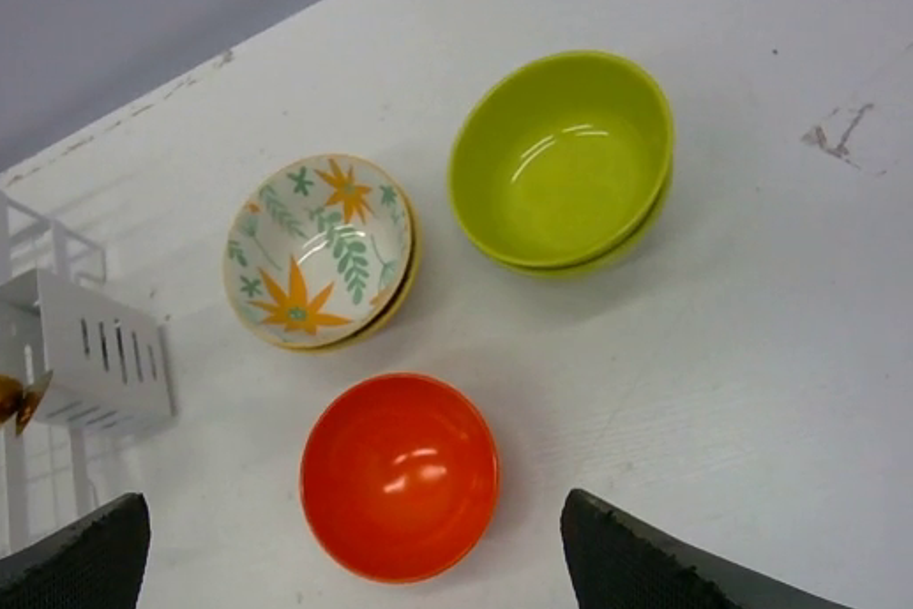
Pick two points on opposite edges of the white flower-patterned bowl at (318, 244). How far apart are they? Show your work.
Real span ≈ 12.1 cm
Edge pixels: (244, 325), (390, 179)
Span in the image = √((390 − 244)² + (325 − 179)²) = 206 px
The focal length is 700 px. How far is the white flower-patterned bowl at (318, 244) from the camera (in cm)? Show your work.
Distance = focal length × real span ÷ span in the image = 700 × 12.1 ÷ 206 = 41.1 cm
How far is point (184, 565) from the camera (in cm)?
47.9
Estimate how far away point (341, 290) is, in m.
0.448
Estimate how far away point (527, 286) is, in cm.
42.2
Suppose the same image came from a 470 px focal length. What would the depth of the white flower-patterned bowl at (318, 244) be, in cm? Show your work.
Distance = focal length × real span ÷ span in the image = 470 × 12.1 ÷ 206 = 27.6 cm
